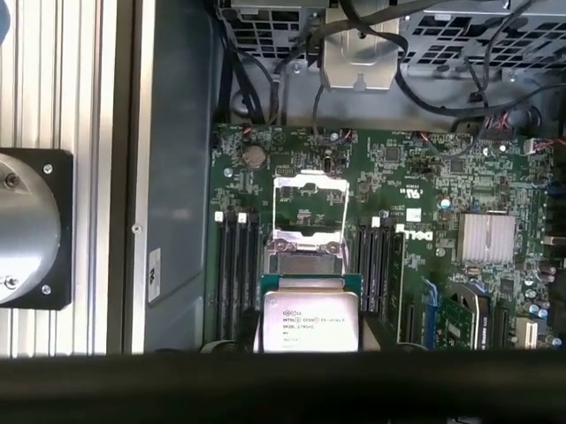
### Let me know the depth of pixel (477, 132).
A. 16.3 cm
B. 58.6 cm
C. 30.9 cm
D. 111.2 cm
C

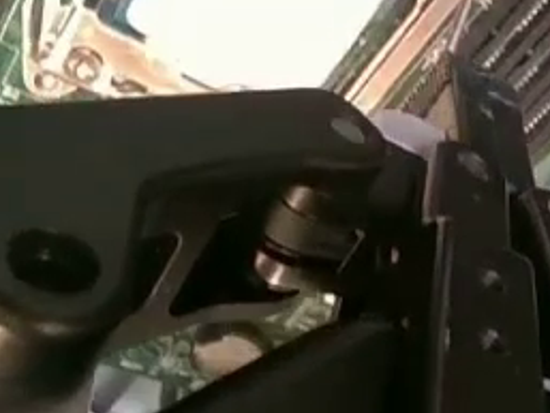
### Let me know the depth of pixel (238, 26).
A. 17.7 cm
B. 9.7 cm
A

